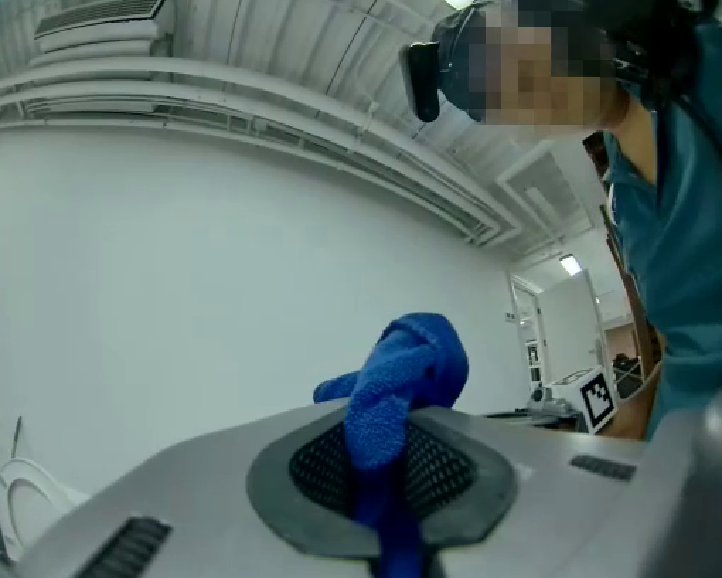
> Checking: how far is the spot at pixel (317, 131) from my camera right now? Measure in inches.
42.6 inches
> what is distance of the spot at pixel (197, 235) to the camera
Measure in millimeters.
898 millimeters
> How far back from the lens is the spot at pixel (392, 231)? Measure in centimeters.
150.3 centimeters
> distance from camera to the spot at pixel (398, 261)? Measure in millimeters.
1423 millimeters
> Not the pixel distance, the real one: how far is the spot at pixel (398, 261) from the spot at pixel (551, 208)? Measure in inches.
63.5 inches
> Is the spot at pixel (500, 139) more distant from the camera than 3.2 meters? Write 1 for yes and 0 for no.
0
